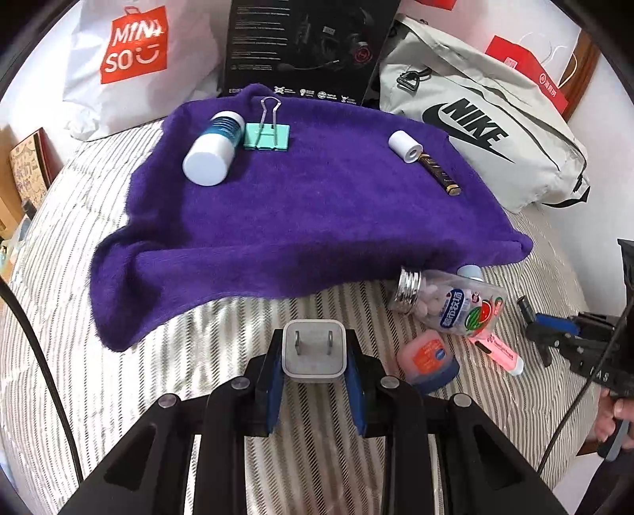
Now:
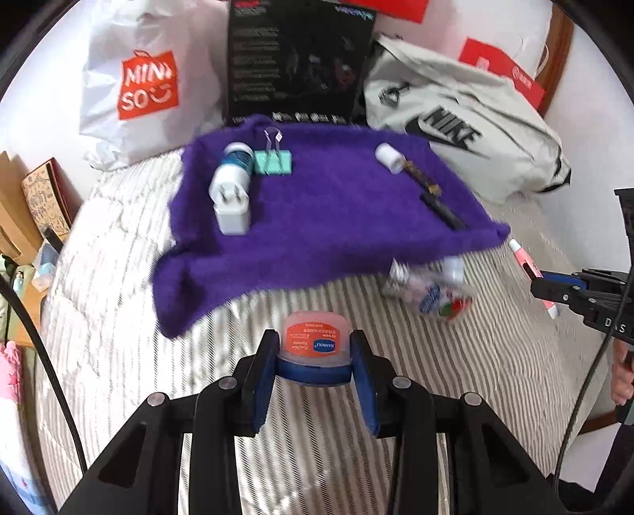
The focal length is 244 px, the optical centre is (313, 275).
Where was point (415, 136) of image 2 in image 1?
[434, 127]
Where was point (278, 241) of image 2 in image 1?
[261, 232]
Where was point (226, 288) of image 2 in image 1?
[187, 291]
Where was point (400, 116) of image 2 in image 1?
[418, 104]
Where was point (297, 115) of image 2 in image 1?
[302, 91]
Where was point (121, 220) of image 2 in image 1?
[87, 197]
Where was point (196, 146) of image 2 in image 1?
[180, 113]
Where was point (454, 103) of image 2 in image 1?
[479, 98]
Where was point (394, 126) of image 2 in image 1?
[411, 114]
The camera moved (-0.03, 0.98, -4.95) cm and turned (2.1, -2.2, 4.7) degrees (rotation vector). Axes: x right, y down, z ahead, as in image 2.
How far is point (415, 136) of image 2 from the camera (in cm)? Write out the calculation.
Same point in image 1: (434, 127)
Lens distortion: too large to triangulate
Depth ≈ 31.3 cm
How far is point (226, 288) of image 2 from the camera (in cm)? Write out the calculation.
Same point in image 1: (187, 291)
Lens distortion: too large to triangulate
Depth ≈ 17.6 cm
